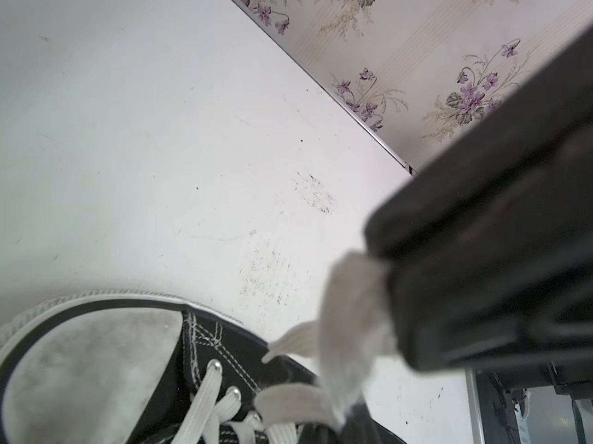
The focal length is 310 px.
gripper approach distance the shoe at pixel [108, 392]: 14 mm.
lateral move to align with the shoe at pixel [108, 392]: 86 mm left.
